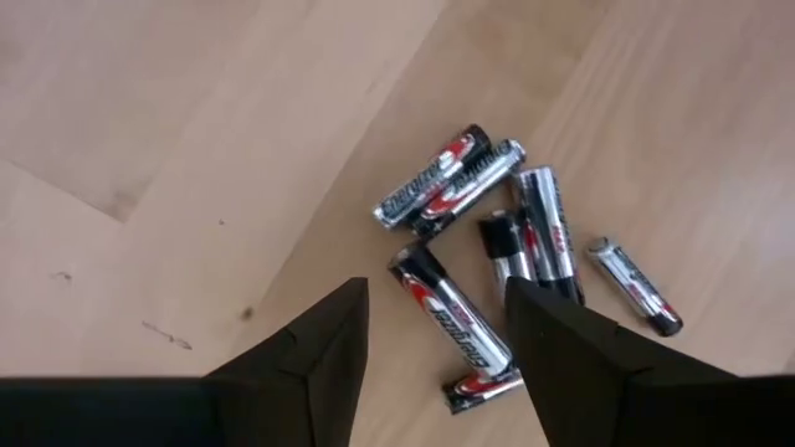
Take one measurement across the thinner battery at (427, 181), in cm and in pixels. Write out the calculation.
Real span ~ 4.2 cm
Endpoints: (380, 223), (484, 133)
Span in the image = sqrt((484 - 380)**2 + (223 - 133)**2) = 138 px
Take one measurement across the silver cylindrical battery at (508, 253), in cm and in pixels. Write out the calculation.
Real span ~ 1.2 cm
Endpoints: (490, 259), (526, 248)
Span in the image = sqrt((526 - 490)**2 + (259 - 248)**2) = 38 px
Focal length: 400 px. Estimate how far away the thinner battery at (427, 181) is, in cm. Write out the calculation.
Depth = focal length * real span / span in the image = 400 * 4.2 / 138 = 12.2 cm
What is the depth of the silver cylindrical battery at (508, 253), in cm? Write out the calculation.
Depth = focal length * real span / span in the image = 400 * 1.2 / 38 = 12.6 cm
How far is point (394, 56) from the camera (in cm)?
12.5
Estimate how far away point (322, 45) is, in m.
0.12
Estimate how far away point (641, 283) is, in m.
0.14
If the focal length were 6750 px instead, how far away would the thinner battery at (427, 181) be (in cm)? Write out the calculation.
Depth = focal length * real span / span in the image = 6750 * 4.2 / 138 = 205.4 cm
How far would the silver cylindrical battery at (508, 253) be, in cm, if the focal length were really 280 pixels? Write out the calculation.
Depth = focal length * real span / span in the image = 280 * 1.2 / 38 = 8.8 cm
